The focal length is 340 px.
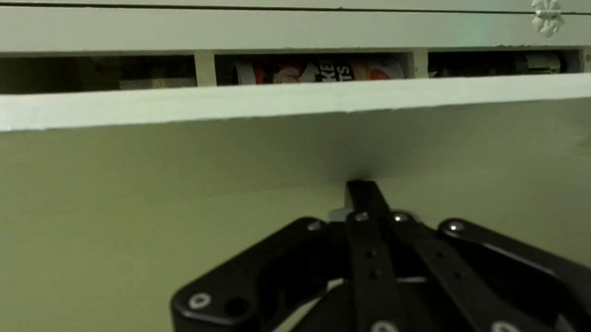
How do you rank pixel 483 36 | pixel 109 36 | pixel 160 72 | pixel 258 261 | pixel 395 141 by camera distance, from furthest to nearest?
pixel 483 36
pixel 160 72
pixel 109 36
pixel 395 141
pixel 258 261

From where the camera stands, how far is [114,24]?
34.4 centimetres

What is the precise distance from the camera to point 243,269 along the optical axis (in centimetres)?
9.7

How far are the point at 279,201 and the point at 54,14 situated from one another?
0.326 m

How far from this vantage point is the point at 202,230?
17.5 centimetres

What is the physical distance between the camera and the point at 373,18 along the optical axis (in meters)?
0.430

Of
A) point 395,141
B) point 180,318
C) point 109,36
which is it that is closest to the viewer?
point 180,318

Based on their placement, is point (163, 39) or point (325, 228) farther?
point (163, 39)

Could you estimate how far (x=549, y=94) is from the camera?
14.6 cm

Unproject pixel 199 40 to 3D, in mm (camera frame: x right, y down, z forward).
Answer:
(-108, -140, 372)

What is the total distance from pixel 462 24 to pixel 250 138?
0.450 metres

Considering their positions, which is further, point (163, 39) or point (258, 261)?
point (163, 39)

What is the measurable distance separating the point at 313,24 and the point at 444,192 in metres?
0.296

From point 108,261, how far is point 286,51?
31.1 cm

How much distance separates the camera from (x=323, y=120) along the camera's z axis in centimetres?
13.0

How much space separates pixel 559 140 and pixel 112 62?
16.74 inches

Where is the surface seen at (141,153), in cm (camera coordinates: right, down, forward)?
(-5.8, -0.5, 12.7)

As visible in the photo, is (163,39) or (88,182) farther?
(163,39)

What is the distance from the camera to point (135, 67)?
397mm

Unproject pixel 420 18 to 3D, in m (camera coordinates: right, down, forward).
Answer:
(0.162, -0.197, 0.446)

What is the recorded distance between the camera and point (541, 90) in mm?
147

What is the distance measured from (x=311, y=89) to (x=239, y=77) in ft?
0.943

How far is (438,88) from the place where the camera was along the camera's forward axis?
14.2 cm
